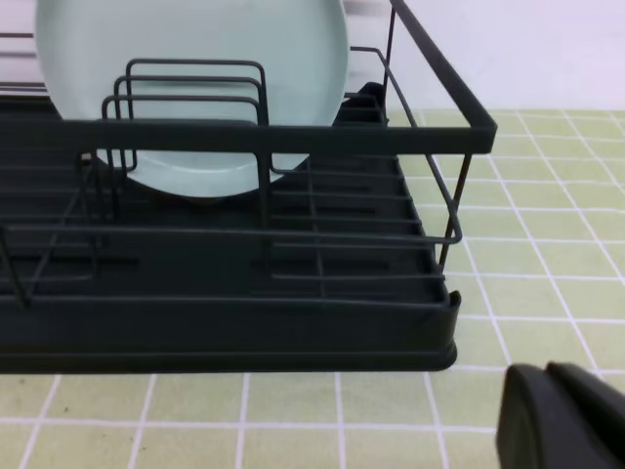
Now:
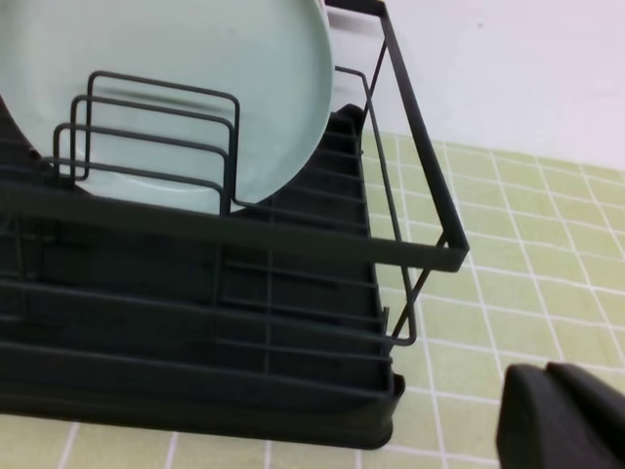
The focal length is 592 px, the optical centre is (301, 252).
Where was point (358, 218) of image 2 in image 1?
[392, 171]
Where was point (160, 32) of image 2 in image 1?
[183, 21]
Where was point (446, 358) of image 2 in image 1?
[501, 287]
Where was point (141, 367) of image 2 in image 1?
[206, 309]
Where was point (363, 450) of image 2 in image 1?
[431, 372]
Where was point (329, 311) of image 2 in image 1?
[377, 255]
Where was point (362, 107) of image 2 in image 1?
[382, 82]
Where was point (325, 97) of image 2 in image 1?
[343, 54]
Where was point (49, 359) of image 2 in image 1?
[121, 313]
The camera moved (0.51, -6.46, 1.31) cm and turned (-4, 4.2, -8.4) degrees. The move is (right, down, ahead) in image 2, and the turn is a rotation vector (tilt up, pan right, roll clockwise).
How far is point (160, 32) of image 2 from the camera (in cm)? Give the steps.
Match in image 1: (183, 21)
Lens distortion: small
Without the rotation = (183, 21) rotated by (4, -4.2, 8.4) degrees = (173, -51)
Disparity in y = -51 - 32 = -83 px
Pixels from centre = -51 - 252 = -303 px
Depth = (focal length * move down - pixels from centre * move ahead) / disparity = (592 * (-6.46) - (-303) * 1.31) / (-83) = (-3824.32 - (-396.93)) / (-83) = -3427.39 / (-83) = 41.3 cm
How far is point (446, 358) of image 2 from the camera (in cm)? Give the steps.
Match in image 1: (501, 287)
Lens distortion: small
Without the rotation = (501, 287) rotated by (4, -4.2, 8.4) degrees = (449, 270)
Disparity in y = 270 - 358 = -88 px
Pixels from centre = 270 - 252 = 18 px
Depth = (focal length * move down - pixels from centre * move ahead) / disparity = (592 * (-6.46) - 18 * 1.31) / (-88) = (-3824.32 - 23.58) / (-88) = -3847.9 / (-88) = 43.7 cm
